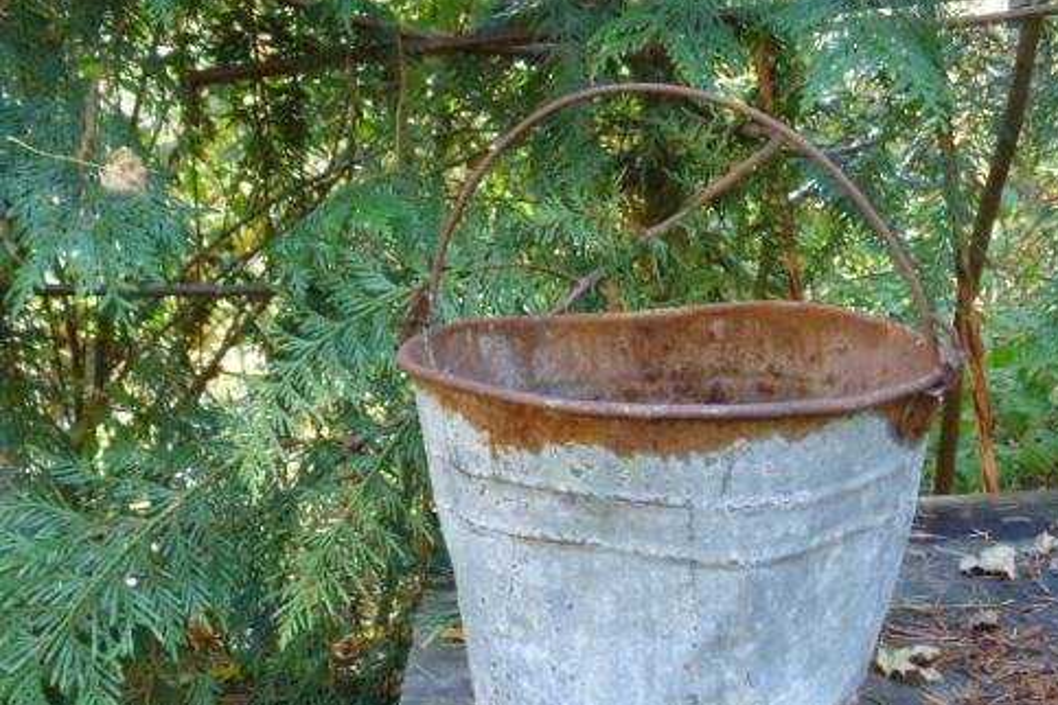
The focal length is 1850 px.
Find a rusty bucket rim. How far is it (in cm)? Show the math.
Pixel: (677, 410)
Opposite edges: (397, 357), (953, 375)
Span in pixels = √((953 − 397)² + (375 − 357)²) = 556 px
Real span ≈ 27.1 cm
Depth = focal length × real span / span in pixels = 1850 × 27.1 / 556 = 90.2 cm
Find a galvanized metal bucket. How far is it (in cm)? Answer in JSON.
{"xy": [677, 524], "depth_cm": 87.3}
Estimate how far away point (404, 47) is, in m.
1.232
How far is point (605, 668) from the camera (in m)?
0.911
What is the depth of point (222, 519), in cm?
109.8
